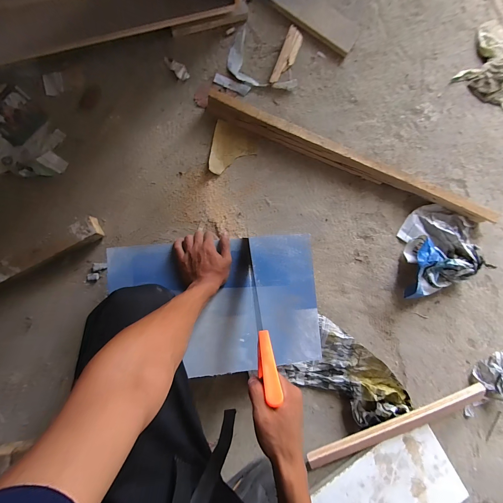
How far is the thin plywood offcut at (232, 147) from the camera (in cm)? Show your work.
Edge pixels: (219, 119), (219, 175)
Actual span ≈ 13.9 cm
Span in the image = 175 - 119 = 56 px
Focal length ≈ 240 px
Distance from the camera = focal length · actual span / span in the image = 240 · 13.9 / 56 = 59.6 cm
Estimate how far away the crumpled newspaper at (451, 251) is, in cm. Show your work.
Edge pixels: (407, 298), (489, 264)
Actual span ≈ 22.8 cm
Span in the image = √((489 - 407)² + (298 - 264)²) = 89 px
Distance from the camera = focal length · actual span / span in the image = 240 · 22.8 / 89 = 61.5 cm
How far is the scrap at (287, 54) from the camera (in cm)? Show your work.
Edge pixels: (295, 26), (272, 84)
Actual span ≈ 15.9 cm
Span in the image = √((295 - 272)² + (84 - 26)²) = 62 px
Distance from the camera = focal length · actual span / span in the image = 240 · 15.9 / 62 = 61.5 cm
